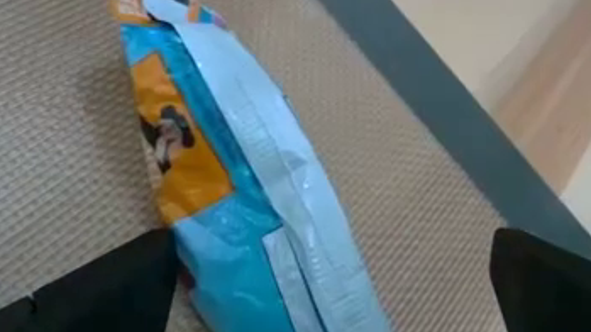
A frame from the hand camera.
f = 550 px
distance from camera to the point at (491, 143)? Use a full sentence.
The picture puts the point at (491, 143) at a depth of 6.0 in.
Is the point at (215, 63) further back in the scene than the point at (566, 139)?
No
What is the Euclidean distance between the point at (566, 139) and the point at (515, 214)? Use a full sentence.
The Euclidean distance from the point at (566, 139) to the point at (515, 214) measures 1.5 in.
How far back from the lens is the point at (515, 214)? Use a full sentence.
From where the picture was taken, the point at (515, 214) is about 5.8 in away.
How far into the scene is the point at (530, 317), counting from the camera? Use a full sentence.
Relative to the camera, the point at (530, 317) sits at a depth of 3.6 in.
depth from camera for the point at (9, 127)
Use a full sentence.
The point at (9, 127) has a depth from the camera of 3.9 in.
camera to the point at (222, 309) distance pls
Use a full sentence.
The point at (222, 309) appears at a camera distance of 3.6 in.
